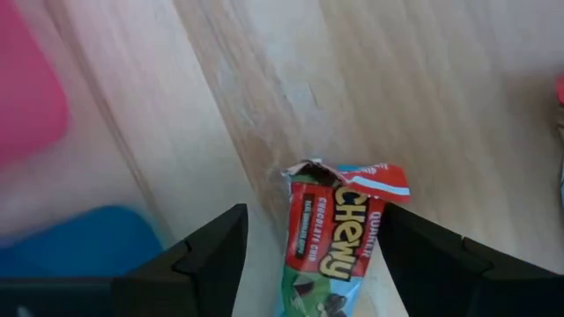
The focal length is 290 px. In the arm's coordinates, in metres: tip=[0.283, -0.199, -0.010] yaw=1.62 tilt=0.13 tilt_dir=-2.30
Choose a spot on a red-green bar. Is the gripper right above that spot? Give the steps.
Red-green bar: at (330, 246)
Going straight down, the gripper lands at: (310, 211)
Error right in the picture ≈ 0.006 m
Error up in the picture ≈ 0.000 m
Picture right, in the arm's axes = (cos(yaw), sin(yaw)) = (cos(1.62), sin(1.62)) = (-0.049, 0.999)
Picture up, in the arm's axes = (-sin(yaw), cos(yaw)) = (-0.999, -0.049)
Move = error right × picture right + error up × picture up = 0.006 × (-0.049, 0.999) + 0.000 × (-0.999, -0.049) = (0.000, 0.006) m
New position = tip + move = (0.283, -0.199) + (0.000, 0.006) = (0.283, -0.193) m
Distance to move = √(0.000² + 0.006²) = 0.006 m
Lined up (within 0.02 m)? 0.006 < 0.02, so yes
